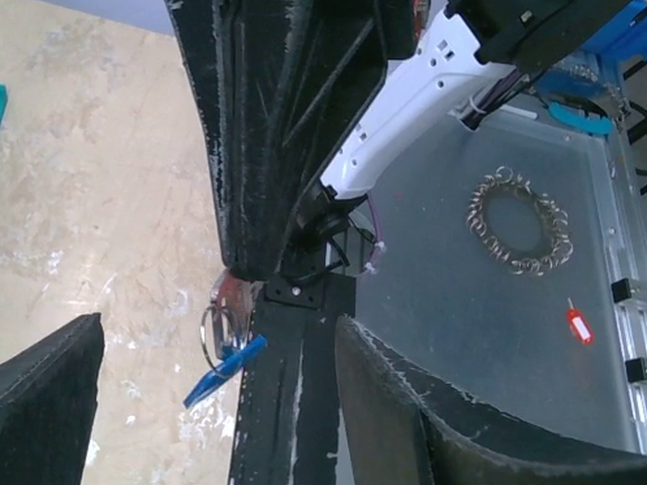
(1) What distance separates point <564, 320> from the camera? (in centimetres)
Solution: 79.7 centimetres
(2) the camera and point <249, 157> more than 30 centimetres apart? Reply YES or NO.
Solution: NO
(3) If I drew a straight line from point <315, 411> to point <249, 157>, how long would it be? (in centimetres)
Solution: 51.9 centimetres
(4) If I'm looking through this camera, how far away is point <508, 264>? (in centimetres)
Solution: 80.2 centimetres
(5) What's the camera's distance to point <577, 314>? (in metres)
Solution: 0.809 metres
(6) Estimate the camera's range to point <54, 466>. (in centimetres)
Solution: 10.2 centimetres
